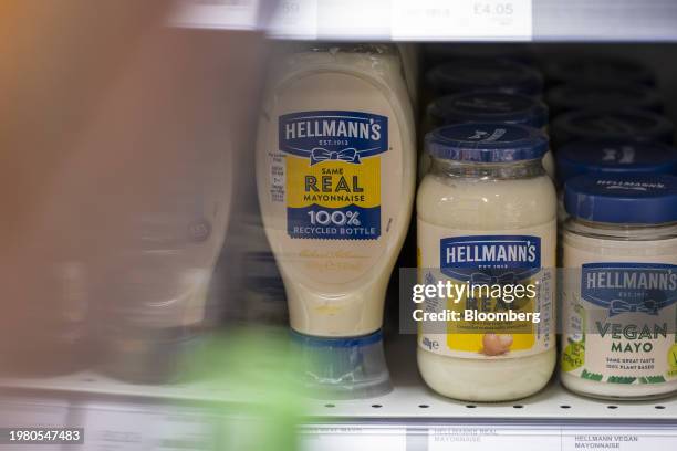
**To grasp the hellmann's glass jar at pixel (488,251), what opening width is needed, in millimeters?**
71 millimeters.

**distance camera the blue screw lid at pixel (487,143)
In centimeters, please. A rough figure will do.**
83 centimeters.

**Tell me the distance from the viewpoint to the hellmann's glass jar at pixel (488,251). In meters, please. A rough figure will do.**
0.82 meters.

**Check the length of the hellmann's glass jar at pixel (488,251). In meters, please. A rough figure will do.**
0.14 meters.

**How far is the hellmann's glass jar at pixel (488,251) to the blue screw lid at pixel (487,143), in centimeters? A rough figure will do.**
6 centimeters.

